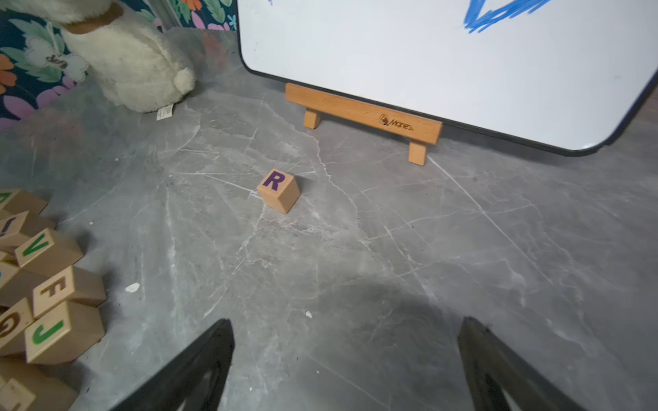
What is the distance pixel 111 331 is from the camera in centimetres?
20.3

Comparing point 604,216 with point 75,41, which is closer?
point 604,216

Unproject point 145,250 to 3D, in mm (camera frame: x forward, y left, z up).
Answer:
(246, 207, -50)

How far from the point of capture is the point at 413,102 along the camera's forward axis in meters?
0.240

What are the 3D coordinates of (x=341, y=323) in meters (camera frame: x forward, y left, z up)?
(0.188, -0.002, -0.094)

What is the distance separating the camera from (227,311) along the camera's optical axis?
20.3 centimetres

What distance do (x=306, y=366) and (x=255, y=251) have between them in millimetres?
108

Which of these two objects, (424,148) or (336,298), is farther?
(424,148)

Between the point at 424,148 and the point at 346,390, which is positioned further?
the point at 424,148

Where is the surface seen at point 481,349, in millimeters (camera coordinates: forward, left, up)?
(80, -49, -48)

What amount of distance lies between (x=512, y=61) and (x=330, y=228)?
0.209 meters

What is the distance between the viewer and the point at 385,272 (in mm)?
207

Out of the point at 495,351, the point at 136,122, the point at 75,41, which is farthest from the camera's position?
the point at 136,122

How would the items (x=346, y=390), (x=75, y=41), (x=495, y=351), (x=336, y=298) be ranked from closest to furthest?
(x=495, y=351)
(x=346, y=390)
(x=336, y=298)
(x=75, y=41)

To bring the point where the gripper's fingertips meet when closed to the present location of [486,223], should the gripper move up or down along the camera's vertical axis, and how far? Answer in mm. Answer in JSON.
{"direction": "up", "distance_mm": 30}

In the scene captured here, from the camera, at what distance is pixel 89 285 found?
8.41 inches

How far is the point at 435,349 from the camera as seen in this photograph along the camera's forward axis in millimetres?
172

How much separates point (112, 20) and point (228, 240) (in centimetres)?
33.1

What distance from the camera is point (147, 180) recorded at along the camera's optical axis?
0.304 metres

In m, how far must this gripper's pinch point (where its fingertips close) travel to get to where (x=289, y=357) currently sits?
0.112

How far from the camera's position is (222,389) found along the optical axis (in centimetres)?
8.8

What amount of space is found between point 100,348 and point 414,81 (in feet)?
1.189

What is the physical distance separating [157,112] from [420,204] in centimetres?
44.7

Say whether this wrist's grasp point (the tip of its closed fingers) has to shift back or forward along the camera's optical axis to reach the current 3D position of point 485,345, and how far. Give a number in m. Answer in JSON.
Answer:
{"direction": "back", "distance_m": 0.017}

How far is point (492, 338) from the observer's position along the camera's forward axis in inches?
3.18

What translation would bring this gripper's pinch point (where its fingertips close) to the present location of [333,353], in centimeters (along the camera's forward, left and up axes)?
(8.2, 0.5, -6.0)

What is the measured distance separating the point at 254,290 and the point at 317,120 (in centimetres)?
21.6
